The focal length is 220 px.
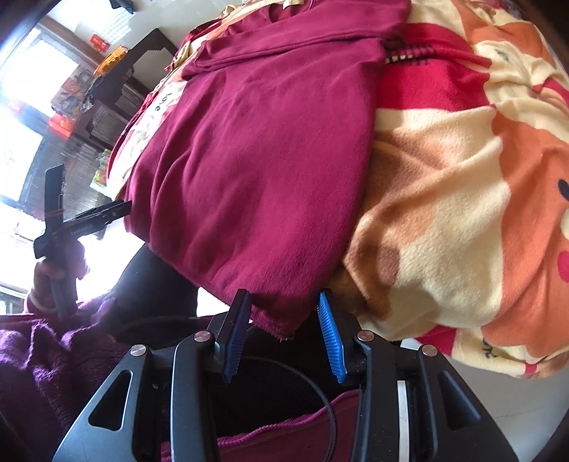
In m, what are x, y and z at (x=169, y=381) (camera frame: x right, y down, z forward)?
(-0.044, 0.054, 0.061)

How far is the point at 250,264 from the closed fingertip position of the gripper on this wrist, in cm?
3.7

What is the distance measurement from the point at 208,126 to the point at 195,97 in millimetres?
101

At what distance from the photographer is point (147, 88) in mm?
1655

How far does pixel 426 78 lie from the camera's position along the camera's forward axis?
0.431 ft

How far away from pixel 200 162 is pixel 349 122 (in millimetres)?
158

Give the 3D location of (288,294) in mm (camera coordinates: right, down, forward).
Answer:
(2, 32, 124)

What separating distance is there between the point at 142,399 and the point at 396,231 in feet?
0.452

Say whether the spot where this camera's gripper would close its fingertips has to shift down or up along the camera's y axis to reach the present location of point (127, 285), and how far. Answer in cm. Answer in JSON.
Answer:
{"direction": "down", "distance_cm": 4.1}

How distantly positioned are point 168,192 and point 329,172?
0.594 ft

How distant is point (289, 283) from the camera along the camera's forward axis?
0.127 meters

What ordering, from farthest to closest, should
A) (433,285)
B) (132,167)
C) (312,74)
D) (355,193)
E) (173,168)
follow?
(132,167)
(173,168)
(312,74)
(355,193)
(433,285)

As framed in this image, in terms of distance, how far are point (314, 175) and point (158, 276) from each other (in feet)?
1.020

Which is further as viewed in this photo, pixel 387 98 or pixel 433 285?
pixel 387 98

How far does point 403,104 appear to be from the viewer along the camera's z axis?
0.138 metres

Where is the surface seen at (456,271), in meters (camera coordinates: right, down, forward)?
(0.098, 0.019, 0.096)

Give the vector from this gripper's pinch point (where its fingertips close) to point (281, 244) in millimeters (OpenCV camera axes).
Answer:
(-4, -33, 13)

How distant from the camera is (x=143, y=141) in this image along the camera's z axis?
33.7 centimetres

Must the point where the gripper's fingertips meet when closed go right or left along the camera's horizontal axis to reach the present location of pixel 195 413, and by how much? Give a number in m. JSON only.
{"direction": "left", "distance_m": 0.025}

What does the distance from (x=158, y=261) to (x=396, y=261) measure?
1.202 ft

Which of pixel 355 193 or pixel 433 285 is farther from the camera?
pixel 355 193

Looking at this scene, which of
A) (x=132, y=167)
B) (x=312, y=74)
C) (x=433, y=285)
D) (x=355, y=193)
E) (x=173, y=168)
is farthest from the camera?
(x=132, y=167)

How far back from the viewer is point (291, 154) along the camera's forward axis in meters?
0.164

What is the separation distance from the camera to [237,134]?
7.91 inches

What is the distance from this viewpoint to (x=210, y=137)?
0.224 metres

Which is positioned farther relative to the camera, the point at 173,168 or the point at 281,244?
the point at 173,168

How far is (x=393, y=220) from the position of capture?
0.113 m
